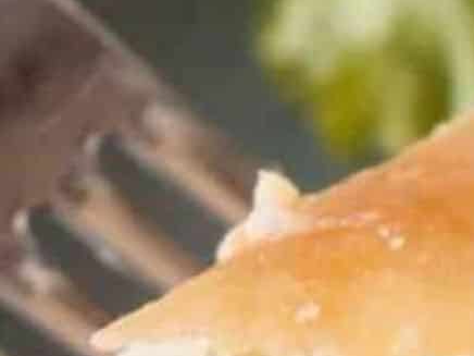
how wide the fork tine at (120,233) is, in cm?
0.4

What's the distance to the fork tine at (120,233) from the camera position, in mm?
272

